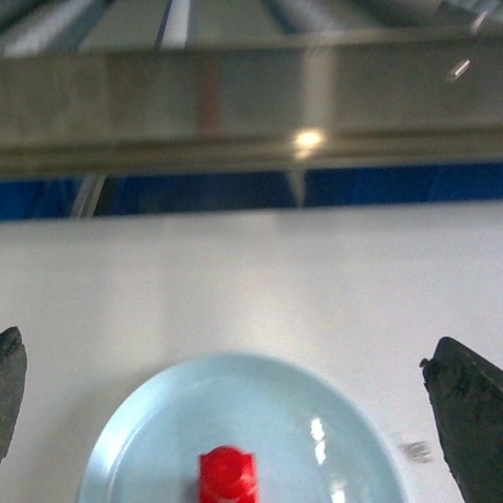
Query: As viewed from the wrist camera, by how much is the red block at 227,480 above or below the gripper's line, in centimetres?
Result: You need 16.7 centimeters down.
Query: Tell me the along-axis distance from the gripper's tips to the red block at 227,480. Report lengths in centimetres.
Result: 7.7 centimeters from the fingertips.
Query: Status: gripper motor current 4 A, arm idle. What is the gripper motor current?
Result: 4 A
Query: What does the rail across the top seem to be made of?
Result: It seems to be made of shiny metal.
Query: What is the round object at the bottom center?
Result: A pale blue plate
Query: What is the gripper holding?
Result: Nothing
